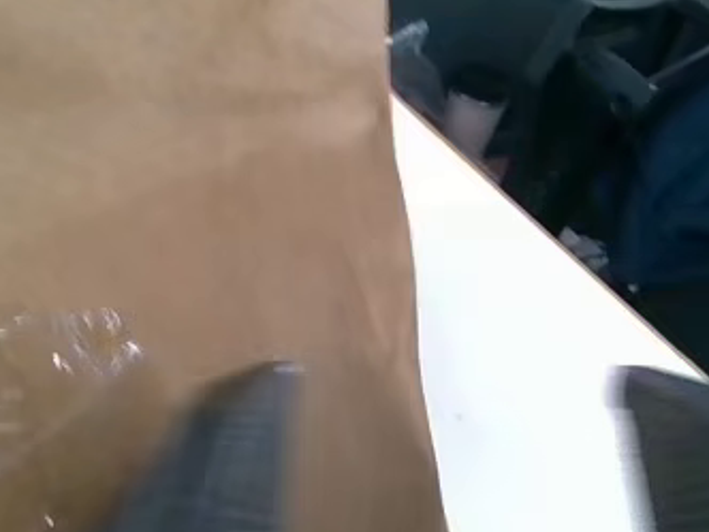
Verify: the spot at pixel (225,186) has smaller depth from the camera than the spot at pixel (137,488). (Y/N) N.
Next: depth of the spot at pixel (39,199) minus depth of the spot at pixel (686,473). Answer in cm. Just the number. 2.2
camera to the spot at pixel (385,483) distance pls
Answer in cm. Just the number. 11.4
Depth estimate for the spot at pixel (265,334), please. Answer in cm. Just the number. 11.3
